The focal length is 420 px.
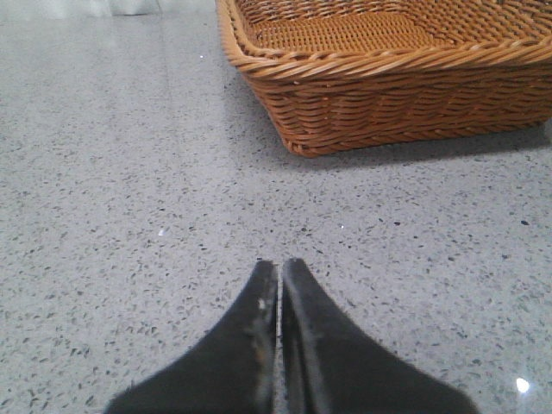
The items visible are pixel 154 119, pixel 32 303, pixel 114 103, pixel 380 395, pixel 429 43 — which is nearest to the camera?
pixel 380 395

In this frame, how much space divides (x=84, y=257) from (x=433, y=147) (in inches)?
7.99

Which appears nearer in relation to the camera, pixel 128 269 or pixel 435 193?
pixel 128 269

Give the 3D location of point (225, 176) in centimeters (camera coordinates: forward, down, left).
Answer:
(24.5, -0.8, 2.9)

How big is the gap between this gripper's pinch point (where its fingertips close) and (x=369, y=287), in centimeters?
7.0

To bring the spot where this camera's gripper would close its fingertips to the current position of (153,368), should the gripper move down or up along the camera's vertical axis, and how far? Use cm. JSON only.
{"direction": "down", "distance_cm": 2.9}

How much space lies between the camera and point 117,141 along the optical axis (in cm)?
28.5

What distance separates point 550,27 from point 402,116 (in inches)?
6.17

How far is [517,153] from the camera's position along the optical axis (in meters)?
0.253

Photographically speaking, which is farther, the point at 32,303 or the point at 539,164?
the point at 539,164

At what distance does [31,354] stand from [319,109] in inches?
6.52

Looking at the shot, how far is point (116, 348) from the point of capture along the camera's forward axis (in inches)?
6.12

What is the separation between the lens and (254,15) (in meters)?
0.467

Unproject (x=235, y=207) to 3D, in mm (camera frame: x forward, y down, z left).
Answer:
(221, 9, 21)

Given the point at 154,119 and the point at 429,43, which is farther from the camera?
the point at 429,43

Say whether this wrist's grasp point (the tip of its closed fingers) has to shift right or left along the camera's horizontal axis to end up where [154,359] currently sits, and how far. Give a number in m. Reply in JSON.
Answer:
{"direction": "left", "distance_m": 0.043}

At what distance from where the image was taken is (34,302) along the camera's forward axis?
175 millimetres

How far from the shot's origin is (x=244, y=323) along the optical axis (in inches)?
3.09

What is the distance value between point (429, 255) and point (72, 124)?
25.8 centimetres

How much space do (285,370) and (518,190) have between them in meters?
0.180

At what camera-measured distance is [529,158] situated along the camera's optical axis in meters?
0.249

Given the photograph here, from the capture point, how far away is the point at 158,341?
0.517ft

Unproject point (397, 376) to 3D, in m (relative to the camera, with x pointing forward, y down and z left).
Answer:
(0.060, 0.026, -0.017)

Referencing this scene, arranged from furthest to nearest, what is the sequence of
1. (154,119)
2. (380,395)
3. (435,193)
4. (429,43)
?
(429,43)
(154,119)
(435,193)
(380,395)

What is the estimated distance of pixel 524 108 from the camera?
24.8 cm

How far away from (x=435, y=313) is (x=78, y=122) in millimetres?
270

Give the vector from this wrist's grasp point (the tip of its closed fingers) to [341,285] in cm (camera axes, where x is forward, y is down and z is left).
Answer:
(5.9, 0.6, -2.7)
